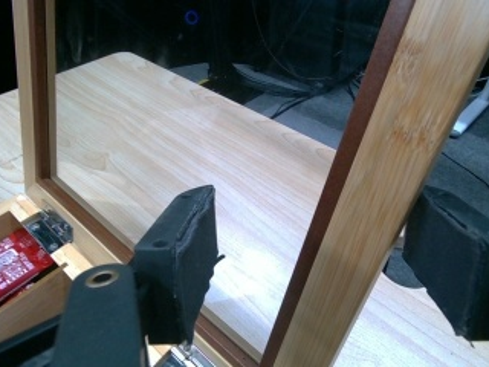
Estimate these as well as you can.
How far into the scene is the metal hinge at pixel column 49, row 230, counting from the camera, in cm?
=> 20.5 cm from the camera.
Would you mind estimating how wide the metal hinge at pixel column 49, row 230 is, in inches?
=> 0.8 in
